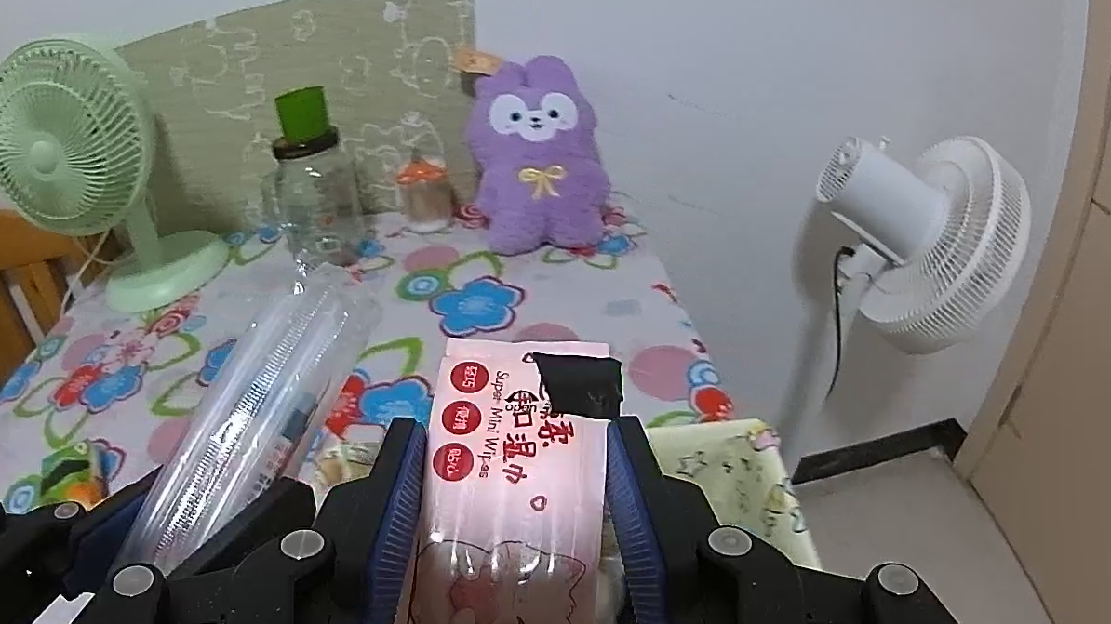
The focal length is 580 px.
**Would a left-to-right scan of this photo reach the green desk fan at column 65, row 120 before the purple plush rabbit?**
yes

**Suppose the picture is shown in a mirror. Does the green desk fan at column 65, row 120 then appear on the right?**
yes

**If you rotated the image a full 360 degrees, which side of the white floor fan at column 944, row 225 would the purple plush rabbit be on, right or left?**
left

